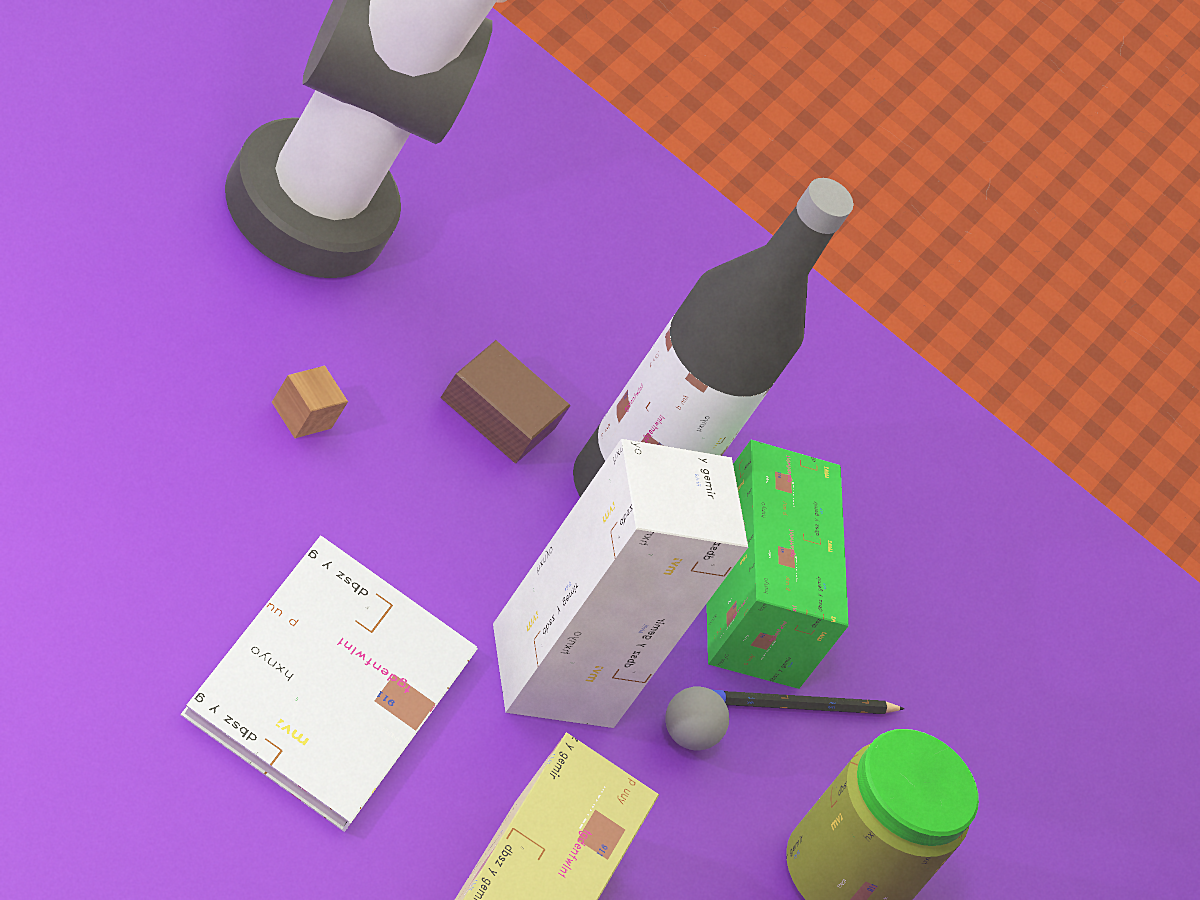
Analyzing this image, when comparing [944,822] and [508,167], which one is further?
[508,167]

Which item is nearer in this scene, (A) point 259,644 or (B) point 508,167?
(A) point 259,644

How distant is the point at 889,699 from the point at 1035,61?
6.038 ft

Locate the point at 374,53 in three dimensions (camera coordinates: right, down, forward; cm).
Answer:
(-14.0, -24.7, 292.6)

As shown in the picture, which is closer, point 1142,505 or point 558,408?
point 558,408

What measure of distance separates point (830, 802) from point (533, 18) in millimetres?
1755

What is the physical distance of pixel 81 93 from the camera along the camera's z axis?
10.059 feet

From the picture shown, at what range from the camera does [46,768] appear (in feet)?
8.94

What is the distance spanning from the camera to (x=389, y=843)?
2796 millimetres

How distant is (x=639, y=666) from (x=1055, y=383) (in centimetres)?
168.0

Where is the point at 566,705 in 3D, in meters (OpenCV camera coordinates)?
(-0.021, 0.157, 2.897)

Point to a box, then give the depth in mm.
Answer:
(619, 583), 2801 mm

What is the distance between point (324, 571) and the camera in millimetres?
2889

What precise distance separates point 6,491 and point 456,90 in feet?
1.25

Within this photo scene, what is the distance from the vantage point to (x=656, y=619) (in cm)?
283.6

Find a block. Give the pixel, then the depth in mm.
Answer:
(505,401), 3017 mm

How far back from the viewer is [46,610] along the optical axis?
2.79 m

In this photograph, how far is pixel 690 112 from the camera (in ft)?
14.79

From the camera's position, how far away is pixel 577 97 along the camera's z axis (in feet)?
10.71
